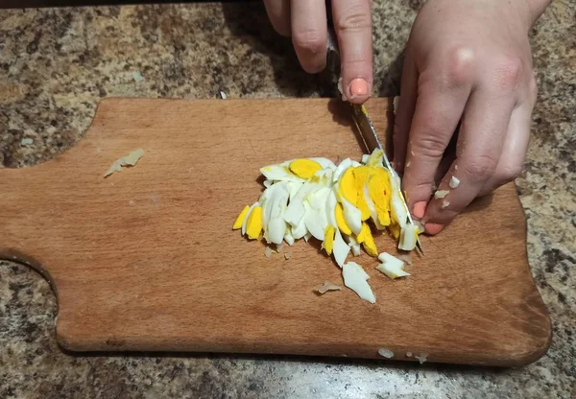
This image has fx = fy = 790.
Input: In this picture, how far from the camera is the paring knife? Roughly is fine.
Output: 0.44 metres.
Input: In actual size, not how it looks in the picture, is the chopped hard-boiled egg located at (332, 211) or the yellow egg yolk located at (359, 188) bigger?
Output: The chopped hard-boiled egg.
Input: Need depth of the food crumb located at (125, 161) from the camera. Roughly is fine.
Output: 0.44 metres.
